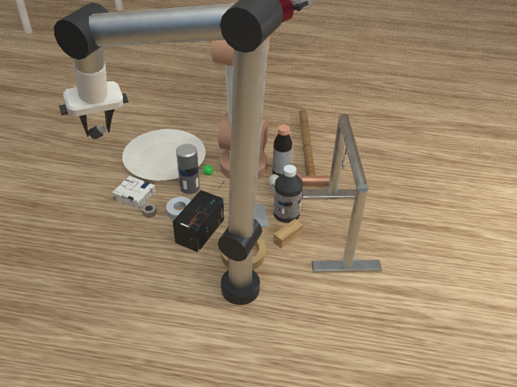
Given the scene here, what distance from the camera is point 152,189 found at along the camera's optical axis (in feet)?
4.619

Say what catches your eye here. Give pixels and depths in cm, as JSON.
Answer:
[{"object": "block", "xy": [287, 233], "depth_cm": 128.8}]

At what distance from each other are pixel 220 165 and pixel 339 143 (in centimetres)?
36.8

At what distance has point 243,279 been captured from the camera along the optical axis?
113.6 cm

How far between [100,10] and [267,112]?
2.997 feet

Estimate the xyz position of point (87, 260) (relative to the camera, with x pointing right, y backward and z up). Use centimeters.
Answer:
(-39.8, -125.3, -15.7)

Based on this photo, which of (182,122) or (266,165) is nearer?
(266,165)

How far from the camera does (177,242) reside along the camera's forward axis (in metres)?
1.292

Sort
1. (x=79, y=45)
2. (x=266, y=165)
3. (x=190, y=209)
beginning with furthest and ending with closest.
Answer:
(x=266, y=165)
(x=190, y=209)
(x=79, y=45)

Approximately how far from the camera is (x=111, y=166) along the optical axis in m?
1.505

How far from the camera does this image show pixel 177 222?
1245mm

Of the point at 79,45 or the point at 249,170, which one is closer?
the point at 79,45

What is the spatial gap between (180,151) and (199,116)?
1.228 feet

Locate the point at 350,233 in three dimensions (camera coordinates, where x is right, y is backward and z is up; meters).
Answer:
(0.199, -1.160, -0.086)

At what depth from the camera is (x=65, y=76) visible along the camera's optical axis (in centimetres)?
184.9

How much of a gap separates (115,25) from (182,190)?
660 millimetres

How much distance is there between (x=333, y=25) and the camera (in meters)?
2.183

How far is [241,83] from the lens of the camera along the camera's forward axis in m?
0.809
